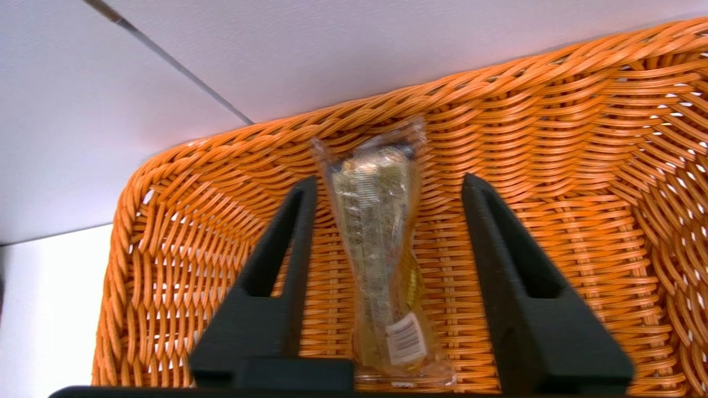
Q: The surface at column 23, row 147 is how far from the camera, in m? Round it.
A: 0.19 m
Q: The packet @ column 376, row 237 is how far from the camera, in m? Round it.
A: 0.16 m
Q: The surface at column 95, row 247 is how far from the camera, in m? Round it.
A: 0.31 m
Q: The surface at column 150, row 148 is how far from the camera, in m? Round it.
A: 0.20 m
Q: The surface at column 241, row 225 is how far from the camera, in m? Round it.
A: 0.24 m
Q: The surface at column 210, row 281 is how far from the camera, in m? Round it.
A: 0.22 m
